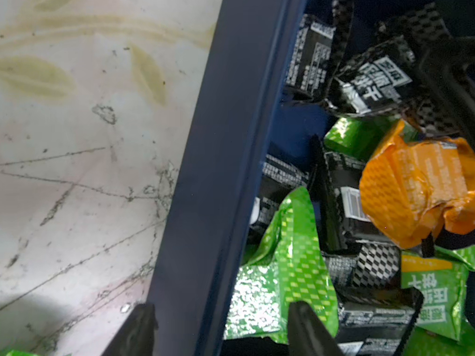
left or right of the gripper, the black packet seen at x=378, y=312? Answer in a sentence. Horizontally, the black packet seen at x=378, y=312 is offset from the gripper to the right.
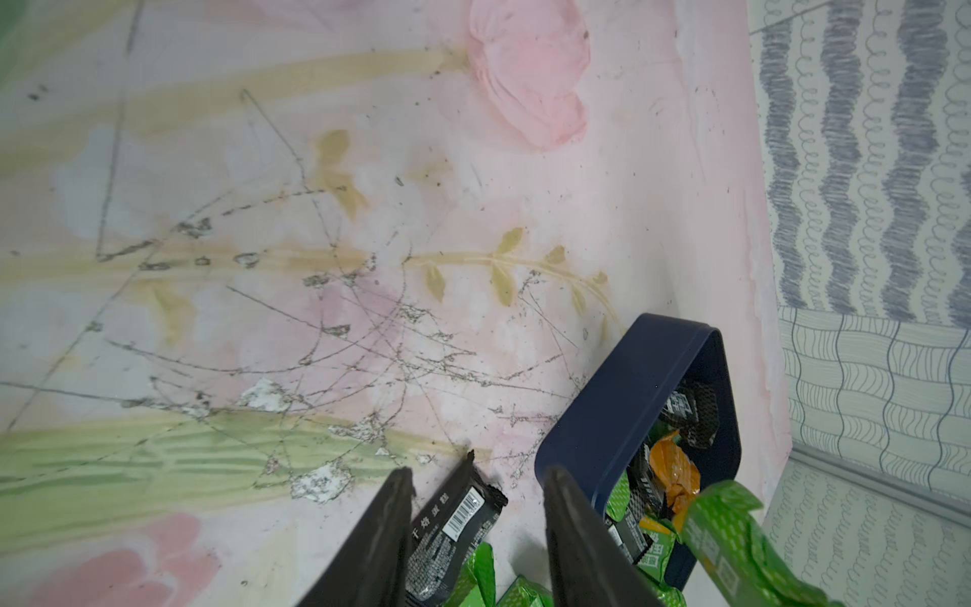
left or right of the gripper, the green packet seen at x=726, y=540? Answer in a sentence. Horizontally, the green packet seen at x=726, y=540 is offset from the gripper to the right.
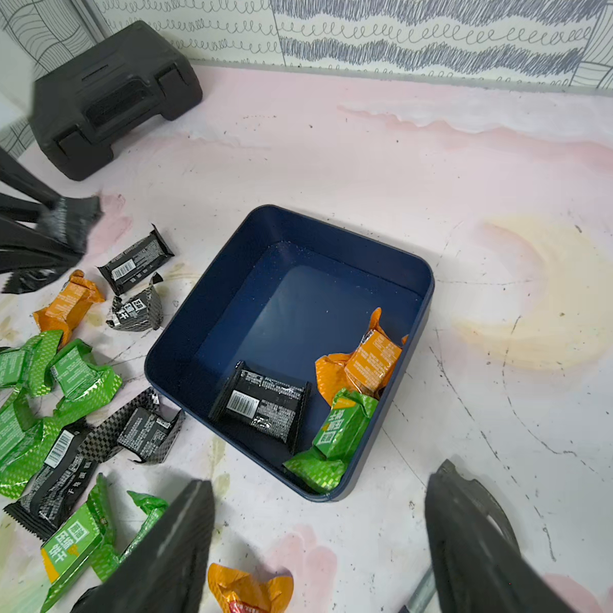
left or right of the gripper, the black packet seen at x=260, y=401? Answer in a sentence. Horizontally, the black packet seen at x=260, y=401 is offset from the gripper to the left.
